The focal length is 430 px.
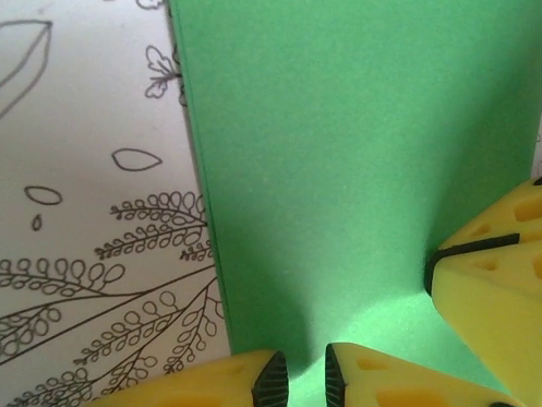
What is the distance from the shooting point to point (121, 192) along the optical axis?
64mm

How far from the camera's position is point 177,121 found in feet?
0.21

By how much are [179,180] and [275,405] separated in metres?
0.05

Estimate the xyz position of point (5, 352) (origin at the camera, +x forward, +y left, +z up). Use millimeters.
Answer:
(62, 38, -21)

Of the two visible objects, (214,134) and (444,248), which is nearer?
(214,134)

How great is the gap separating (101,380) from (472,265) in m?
0.08

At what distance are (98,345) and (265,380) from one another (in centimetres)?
2.9

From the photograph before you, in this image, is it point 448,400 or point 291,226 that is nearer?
point 448,400

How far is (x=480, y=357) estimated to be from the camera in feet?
0.33

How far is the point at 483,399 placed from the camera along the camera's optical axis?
0.204ft

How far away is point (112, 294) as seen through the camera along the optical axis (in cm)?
6.8

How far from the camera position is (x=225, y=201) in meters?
0.07

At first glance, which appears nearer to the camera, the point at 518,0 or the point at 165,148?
the point at 165,148

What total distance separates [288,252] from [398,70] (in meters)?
0.04

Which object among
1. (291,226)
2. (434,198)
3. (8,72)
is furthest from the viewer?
(434,198)

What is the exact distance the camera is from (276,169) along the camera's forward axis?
0.08 metres

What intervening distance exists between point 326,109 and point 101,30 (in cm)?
4.0

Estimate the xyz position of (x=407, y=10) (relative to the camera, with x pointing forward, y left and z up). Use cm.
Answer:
(8.2, -2.7, 3.8)

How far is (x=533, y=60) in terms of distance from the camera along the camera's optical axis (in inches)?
4.30

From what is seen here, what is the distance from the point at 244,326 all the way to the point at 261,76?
4.7 centimetres

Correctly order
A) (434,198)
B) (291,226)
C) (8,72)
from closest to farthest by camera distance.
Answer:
(8,72)
(291,226)
(434,198)

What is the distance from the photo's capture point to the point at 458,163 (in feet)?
0.34

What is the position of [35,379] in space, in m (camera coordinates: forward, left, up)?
(0.065, 0.036, -0.027)
